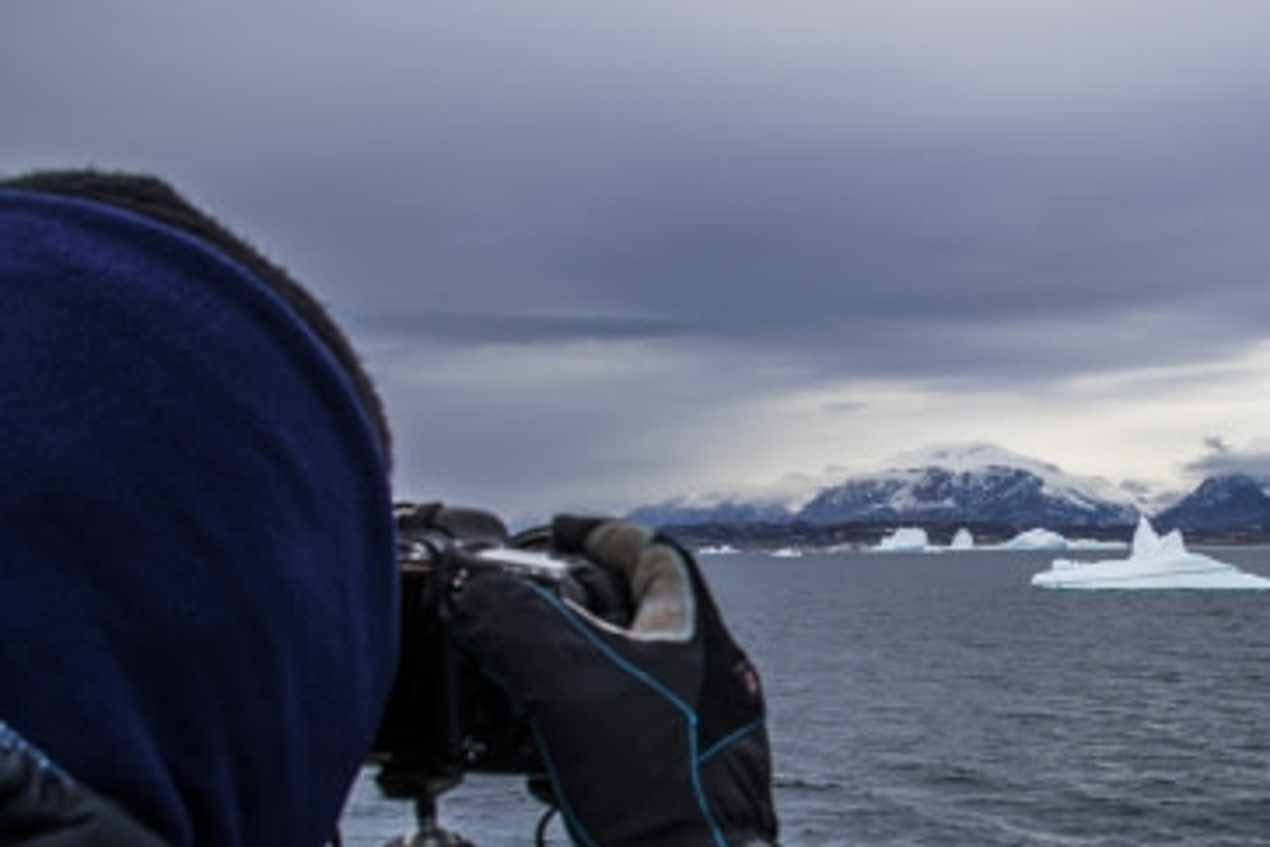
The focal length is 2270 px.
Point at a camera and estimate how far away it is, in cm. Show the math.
Pixel: (442, 673)
Endpoints: (425, 796), (498, 519)
Apparent span = √((498 − 425)² + (796 − 519)²) = 286 px
True span ≈ 10.9 cm
Depth = focal length × true span / apparent span = 2270 × 10.9 / 286 = 86.5 cm
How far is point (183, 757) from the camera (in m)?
0.687
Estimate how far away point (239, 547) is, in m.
0.685
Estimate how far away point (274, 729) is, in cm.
70.1
